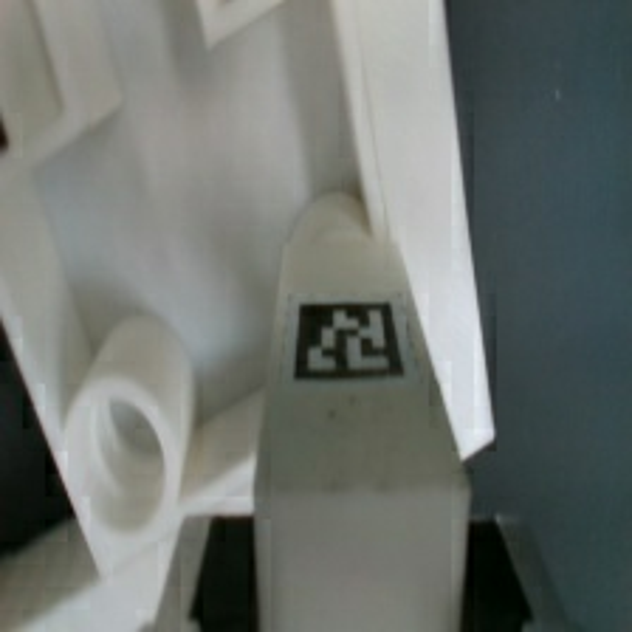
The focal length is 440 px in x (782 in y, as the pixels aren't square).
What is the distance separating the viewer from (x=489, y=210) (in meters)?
0.15

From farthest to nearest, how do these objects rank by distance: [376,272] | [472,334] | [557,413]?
[557,413]
[472,334]
[376,272]

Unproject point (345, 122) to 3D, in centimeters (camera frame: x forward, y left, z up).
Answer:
(13.9, -0.8, 3.3)

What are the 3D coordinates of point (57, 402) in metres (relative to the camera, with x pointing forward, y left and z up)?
(0.128, 0.075, -0.015)

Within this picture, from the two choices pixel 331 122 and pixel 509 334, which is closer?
pixel 331 122

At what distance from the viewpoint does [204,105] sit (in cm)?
13.5

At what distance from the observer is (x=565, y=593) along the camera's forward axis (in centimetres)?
18.8

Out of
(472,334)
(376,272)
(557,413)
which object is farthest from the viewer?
(557,413)

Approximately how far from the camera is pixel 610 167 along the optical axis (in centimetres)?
15.0

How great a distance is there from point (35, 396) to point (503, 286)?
0.15 meters

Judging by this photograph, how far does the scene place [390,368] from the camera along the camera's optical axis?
0.259 ft

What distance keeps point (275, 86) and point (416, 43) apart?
0.05 m

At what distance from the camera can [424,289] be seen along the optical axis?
12.2 centimetres

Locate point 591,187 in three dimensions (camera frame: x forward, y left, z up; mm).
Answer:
(151, -91, 23)

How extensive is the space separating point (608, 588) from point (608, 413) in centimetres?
4.9

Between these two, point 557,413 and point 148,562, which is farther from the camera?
point 557,413

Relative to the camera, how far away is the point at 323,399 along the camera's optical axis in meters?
0.07

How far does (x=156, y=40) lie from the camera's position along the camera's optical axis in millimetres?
131

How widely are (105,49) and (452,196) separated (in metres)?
0.10

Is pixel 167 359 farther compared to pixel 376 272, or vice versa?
pixel 167 359

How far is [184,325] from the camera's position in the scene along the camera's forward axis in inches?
5.89

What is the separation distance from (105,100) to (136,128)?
0.01m

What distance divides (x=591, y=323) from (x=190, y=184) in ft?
0.47
